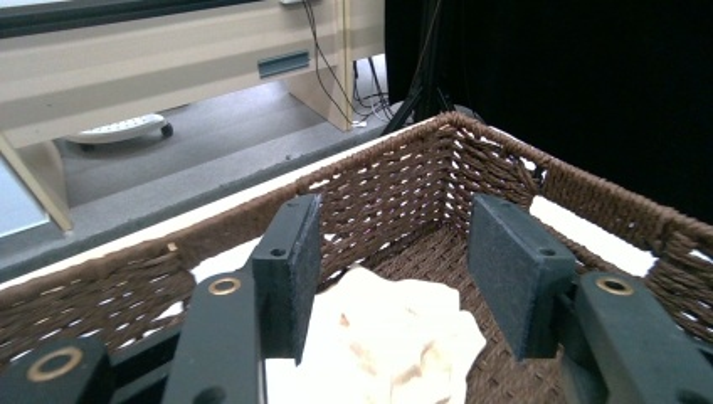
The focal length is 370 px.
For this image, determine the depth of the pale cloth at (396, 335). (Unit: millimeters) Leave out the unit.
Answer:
238
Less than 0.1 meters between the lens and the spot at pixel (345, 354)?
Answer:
Nope.
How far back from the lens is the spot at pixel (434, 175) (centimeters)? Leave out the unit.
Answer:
32.3
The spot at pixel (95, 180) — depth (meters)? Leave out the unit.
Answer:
1.484
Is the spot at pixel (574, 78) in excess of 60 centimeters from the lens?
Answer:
Yep.
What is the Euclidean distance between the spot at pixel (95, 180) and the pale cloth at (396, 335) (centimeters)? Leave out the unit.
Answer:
167.1
